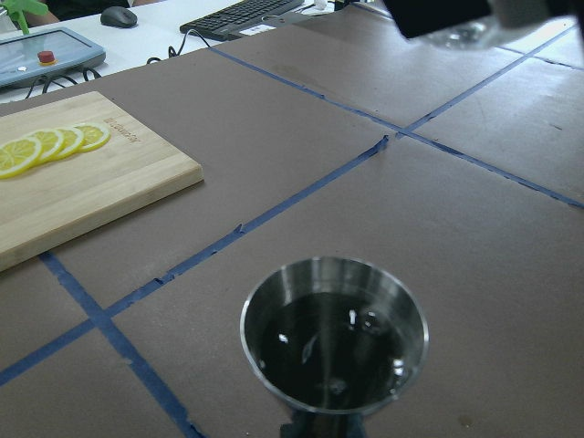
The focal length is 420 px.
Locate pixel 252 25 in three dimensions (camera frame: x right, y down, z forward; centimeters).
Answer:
(-10.3, -50.5, 109.1)

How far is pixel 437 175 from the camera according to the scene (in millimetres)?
449

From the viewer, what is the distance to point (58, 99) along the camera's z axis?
1.824 feet

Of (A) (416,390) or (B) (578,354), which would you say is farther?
(B) (578,354)

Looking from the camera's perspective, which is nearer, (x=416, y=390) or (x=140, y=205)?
(x=416, y=390)

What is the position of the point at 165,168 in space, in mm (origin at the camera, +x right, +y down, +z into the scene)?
(-124, -52, 416)

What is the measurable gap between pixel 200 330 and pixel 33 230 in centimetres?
16.8

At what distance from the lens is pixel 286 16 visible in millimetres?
1021

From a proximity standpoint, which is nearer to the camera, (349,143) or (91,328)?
(91,328)

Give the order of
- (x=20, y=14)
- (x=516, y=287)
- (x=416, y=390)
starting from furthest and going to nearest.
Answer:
1. (x=20, y=14)
2. (x=516, y=287)
3. (x=416, y=390)

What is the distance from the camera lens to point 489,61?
2.357 ft

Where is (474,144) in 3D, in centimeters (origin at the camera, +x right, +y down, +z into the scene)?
(21.5, -9.1, 50.2)

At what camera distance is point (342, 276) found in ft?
0.611

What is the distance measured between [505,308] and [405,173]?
0.182 m

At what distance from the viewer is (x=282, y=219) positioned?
1.273ft

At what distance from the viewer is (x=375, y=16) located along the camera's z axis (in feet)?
2.954

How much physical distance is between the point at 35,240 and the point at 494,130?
0.511 meters

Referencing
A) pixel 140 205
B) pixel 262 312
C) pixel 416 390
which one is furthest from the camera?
pixel 140 205

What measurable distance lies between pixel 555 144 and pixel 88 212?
51.7cm

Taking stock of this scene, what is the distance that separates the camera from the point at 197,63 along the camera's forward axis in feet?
2.210

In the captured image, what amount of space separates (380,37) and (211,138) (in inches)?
18.37

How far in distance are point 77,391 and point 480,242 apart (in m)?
0.329

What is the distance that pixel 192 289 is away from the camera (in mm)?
323
